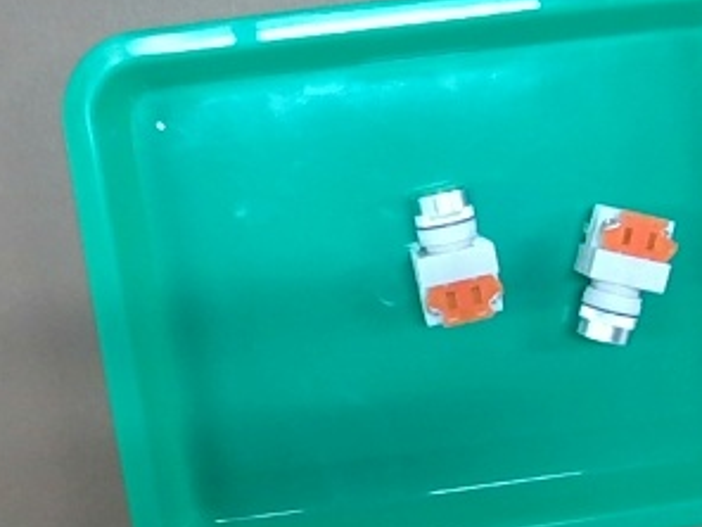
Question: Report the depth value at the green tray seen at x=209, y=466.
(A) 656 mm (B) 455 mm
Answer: (B)

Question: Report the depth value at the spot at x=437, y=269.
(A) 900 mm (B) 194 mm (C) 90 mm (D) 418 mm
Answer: (D)

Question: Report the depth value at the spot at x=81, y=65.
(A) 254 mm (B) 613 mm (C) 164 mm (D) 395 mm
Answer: (D)

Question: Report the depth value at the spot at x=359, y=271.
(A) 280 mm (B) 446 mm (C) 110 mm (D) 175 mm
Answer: (B)

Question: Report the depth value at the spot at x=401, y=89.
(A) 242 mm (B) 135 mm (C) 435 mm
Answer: (C)

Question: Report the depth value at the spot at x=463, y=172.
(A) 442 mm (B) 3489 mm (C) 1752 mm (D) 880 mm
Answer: (A)

